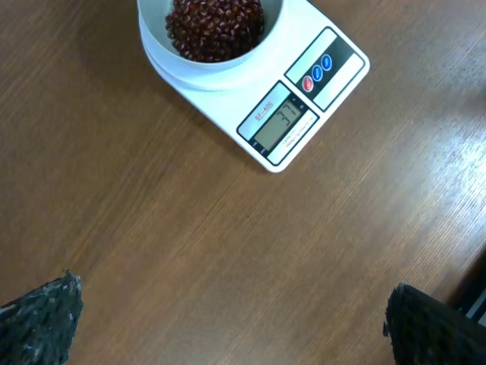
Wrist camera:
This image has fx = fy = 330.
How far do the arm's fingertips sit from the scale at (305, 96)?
Straight-line range from the fingertips to the scale at (305, 96): 0.272 m.
